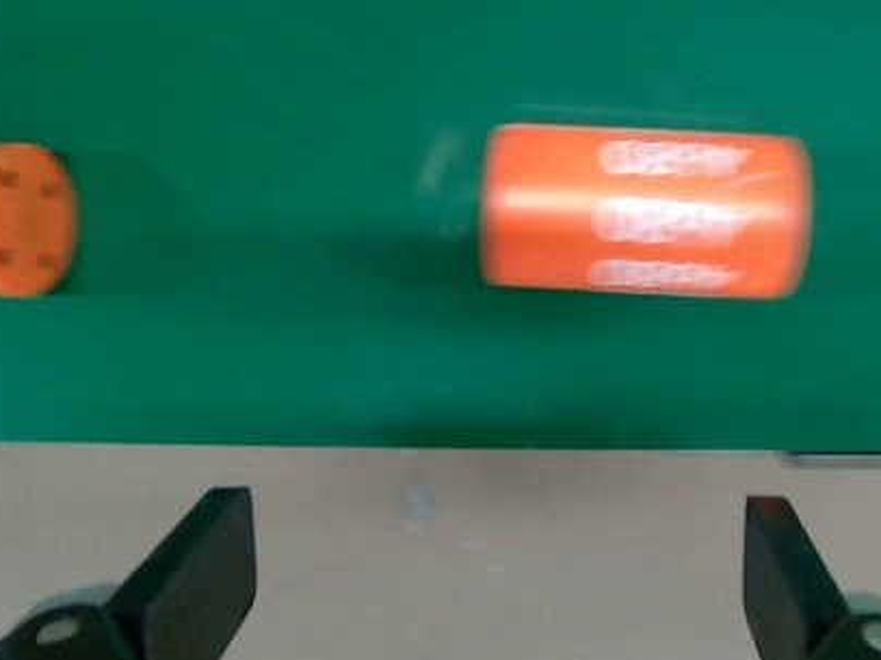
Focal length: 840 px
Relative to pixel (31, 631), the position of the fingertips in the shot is higher.
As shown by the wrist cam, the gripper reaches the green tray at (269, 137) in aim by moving up.
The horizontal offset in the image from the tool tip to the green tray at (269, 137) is 3.0 inches to the left.
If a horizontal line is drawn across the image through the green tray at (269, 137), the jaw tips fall below it.
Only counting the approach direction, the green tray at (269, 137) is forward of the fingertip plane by 4.0 inches.
